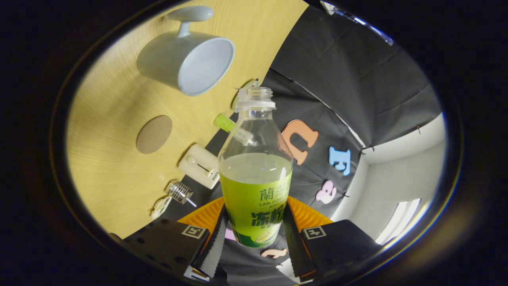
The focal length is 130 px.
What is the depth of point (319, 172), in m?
0.939
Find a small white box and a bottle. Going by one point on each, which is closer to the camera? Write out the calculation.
Small white box: at (200, 165), depth ≈ 43.0 cm
Bottle: at (256, 175), depth ≈ 8.3 cm
Depths: 8.3 < 43.0
Answer: bottle
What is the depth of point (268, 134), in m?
0.092
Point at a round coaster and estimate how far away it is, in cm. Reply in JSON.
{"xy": [154, 134], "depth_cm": 25.4}
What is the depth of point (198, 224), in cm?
7.5
